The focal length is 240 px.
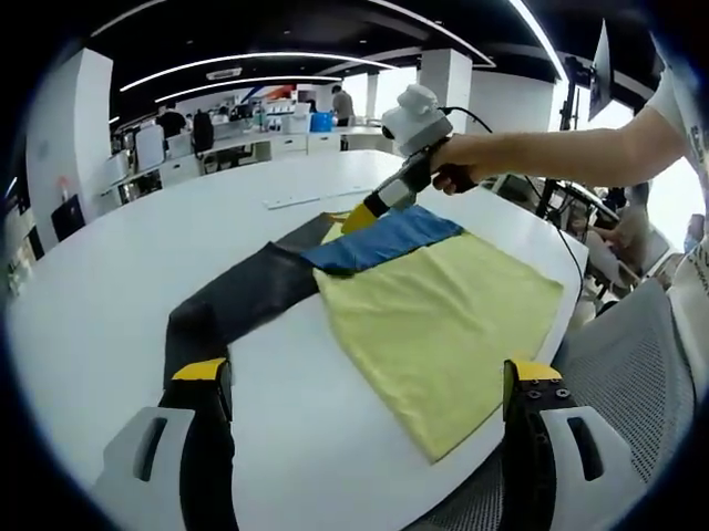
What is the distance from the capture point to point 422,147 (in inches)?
9.26

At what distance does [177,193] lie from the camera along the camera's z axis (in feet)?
2.087

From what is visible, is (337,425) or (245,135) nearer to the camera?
(337,425)

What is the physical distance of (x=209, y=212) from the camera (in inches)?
19.24

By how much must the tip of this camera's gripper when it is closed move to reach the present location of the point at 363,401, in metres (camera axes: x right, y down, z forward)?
(0.002, 0.073, 0.062)

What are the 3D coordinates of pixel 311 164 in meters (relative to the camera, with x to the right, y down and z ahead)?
(-0.217, -0.408, 0.886)

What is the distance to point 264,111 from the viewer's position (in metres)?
4.672

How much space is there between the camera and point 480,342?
0.790ft

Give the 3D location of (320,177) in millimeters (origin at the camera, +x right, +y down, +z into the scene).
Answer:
(-144, -281, 722)

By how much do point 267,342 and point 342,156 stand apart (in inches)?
39.14

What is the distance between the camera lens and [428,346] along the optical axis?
0.237 m

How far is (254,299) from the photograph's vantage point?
0.273 m

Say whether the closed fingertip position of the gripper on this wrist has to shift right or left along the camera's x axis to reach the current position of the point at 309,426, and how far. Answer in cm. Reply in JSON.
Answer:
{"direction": "left", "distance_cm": 4.4}

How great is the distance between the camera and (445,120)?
8.66 inches

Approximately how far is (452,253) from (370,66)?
748.0 cm

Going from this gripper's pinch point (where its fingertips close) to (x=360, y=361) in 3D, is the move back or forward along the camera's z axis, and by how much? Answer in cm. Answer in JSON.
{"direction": "forward", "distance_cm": 9.6}

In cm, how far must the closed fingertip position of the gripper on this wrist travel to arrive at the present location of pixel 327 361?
11.1

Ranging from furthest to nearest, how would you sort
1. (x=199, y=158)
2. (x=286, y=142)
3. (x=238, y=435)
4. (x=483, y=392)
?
(x=286, y=142) → (x=199, y=158) → (x=483, y=392) → (x=238, y=435)

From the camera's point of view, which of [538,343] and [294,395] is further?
[538,343]

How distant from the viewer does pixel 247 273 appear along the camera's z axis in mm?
311

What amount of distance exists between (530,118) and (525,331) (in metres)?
5.188

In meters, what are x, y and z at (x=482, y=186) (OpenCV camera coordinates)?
(1.397, -0.917, 2.434)

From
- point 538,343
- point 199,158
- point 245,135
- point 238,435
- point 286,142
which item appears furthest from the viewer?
point 245,135

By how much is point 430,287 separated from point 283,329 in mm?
200

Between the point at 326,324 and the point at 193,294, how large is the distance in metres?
0.202

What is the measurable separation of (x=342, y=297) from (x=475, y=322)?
0.172 m

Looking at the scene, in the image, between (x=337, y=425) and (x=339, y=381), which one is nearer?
(x=337, y=425)
